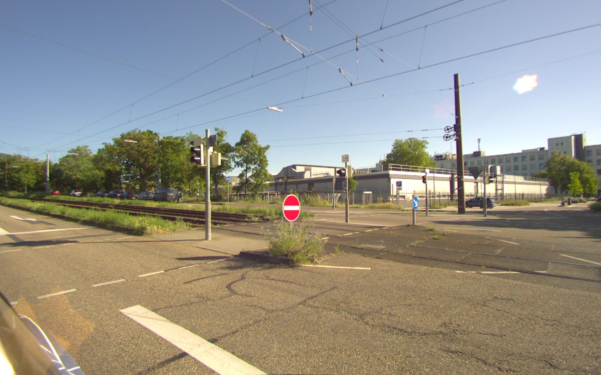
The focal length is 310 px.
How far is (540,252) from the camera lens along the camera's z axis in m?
7.33

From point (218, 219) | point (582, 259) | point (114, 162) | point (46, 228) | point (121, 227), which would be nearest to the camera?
point (582, 259)

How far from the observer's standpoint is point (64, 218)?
1691cm

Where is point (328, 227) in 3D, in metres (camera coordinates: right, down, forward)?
(1.31, 1.61, 12.49)

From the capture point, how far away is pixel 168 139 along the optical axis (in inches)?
2180

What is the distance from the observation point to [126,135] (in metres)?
58.7

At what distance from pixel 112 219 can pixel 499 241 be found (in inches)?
560

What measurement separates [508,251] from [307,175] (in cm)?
6113

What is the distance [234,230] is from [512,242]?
29.2 feet

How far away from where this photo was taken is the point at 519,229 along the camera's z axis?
12.9 m

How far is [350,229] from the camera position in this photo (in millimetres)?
12075

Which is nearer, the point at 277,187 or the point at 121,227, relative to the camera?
the point at 121,227

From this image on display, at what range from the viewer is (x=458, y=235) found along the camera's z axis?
411 inches

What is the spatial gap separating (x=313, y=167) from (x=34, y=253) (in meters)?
73.0

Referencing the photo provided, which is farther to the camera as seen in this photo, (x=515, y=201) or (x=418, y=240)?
(x=515, y=201)

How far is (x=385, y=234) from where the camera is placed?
34.6 ft

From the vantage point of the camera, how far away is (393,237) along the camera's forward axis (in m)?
9.94

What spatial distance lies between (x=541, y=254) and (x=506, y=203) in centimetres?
5378

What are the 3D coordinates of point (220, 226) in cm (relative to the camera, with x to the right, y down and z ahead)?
(-308, 158, 1283)

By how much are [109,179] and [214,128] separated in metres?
44.2

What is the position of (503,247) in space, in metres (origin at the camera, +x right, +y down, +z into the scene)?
(5.40, 1.55, 8.12)

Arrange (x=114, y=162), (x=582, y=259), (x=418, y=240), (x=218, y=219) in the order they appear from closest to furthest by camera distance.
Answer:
(x=582, y=259) < (x=418, y=240) < (x=218, y=219) < (x=114, y=162)

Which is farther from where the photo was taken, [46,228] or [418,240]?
[46,228]
